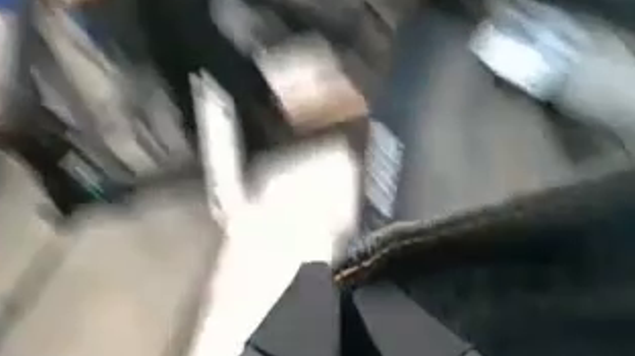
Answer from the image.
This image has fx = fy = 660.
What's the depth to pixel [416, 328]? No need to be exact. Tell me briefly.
Along the camera's viewing axis, pixel [416, 328] is 0.08 meters out.

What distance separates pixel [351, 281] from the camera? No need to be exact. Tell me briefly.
The picture puts pixel [351, 281] at a depth of 0.10 meters.

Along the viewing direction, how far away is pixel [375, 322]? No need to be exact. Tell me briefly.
The range from the camera to pixel [375, 322] is 0.08 meters.

